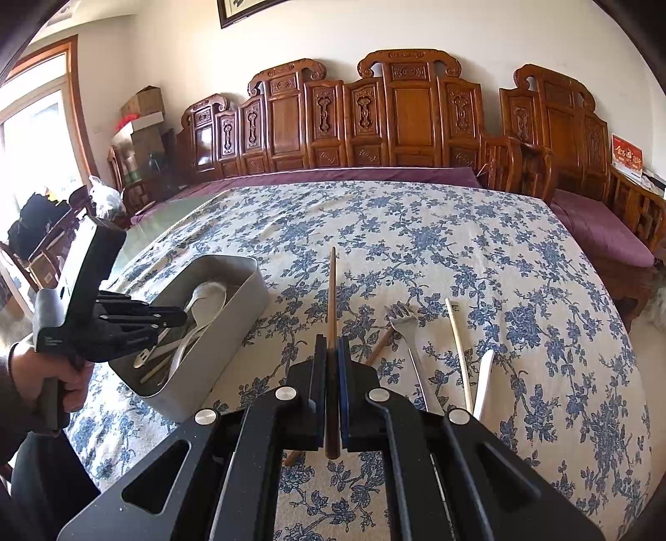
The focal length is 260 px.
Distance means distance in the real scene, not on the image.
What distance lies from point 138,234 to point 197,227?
0.332 m

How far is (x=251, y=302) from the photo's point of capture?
0.915 feet

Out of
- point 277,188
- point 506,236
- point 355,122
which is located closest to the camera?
point 506,236

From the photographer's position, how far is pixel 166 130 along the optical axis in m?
1.561

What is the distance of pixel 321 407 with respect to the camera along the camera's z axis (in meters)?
0.077

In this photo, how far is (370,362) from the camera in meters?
0.230

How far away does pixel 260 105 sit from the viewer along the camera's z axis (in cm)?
124.4

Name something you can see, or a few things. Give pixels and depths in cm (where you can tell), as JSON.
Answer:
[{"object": "thin brown chopstick", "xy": [332, 291]}, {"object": "floral worktop", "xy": [458, 250], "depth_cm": 35.1}]

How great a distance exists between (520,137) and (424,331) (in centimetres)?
124.1

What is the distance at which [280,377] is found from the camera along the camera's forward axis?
0.756 ft

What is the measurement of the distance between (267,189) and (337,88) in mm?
838

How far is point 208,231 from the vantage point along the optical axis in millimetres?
542

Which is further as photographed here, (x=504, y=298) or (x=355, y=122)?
(x=355, y=122)

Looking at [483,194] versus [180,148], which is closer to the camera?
[483,194]

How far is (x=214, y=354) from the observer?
0.747ft

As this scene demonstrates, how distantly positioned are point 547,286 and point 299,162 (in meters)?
1.348

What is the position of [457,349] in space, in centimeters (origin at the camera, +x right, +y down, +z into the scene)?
(12.4, 6.7, 22.3)

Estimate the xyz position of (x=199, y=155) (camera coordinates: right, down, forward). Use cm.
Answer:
(-98.0, -93.7, 155.9)
